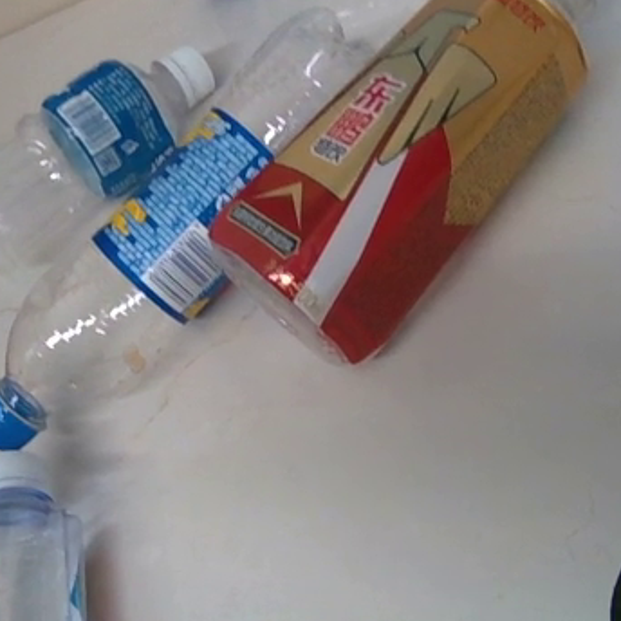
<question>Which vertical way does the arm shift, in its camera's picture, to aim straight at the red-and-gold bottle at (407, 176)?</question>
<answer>up</answer>
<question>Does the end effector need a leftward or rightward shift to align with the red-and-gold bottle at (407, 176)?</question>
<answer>right</answer>
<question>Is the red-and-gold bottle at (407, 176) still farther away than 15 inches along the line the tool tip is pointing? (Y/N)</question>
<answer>N</answer>
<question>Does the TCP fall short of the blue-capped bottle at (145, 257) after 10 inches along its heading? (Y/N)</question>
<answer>N</answer>
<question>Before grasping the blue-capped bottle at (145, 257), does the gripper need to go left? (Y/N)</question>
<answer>Y</answer>
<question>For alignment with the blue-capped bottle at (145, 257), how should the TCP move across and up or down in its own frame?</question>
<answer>left 1.9 inches, then down 1.3 inches</answer>
